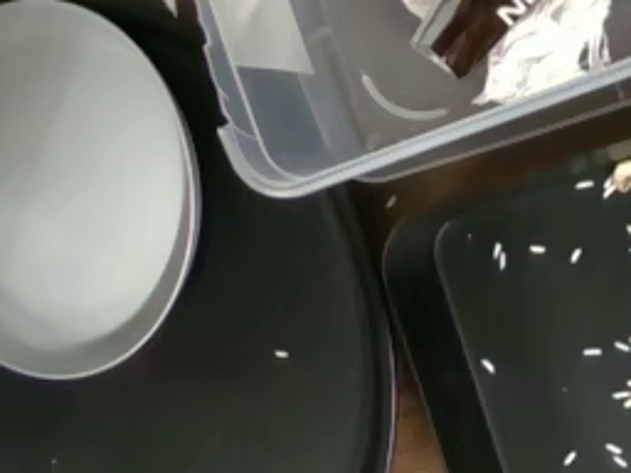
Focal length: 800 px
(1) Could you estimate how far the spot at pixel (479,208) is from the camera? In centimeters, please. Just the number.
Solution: 33
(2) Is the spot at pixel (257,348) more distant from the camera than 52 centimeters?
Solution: No
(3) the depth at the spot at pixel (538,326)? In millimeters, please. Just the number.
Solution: 321
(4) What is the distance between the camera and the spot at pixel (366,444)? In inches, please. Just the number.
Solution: 14
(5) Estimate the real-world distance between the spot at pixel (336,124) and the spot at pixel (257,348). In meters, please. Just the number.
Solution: 0.11
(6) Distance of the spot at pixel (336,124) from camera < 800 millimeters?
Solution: Yes
